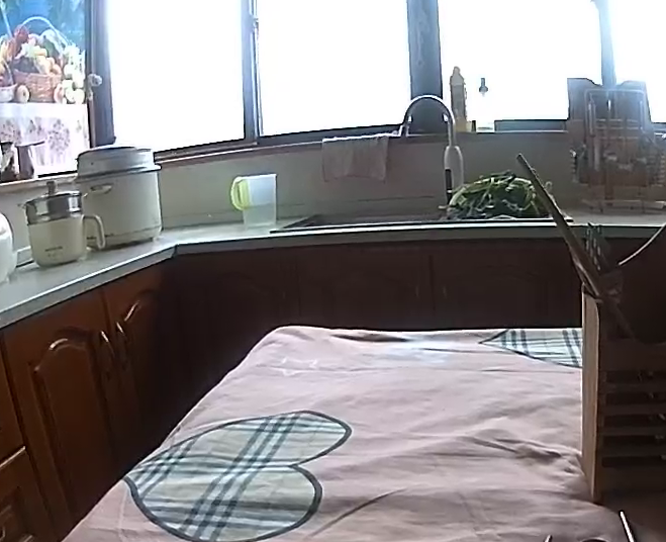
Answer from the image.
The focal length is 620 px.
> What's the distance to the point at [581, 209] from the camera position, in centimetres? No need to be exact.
Approx. 171 centimetres.
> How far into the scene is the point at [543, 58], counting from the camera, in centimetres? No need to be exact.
Approx. 209 centimetres.
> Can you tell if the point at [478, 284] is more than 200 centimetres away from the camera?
No.
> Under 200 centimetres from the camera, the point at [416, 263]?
Yes.
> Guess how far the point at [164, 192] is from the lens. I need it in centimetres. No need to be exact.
Approx. 232 centimetres.
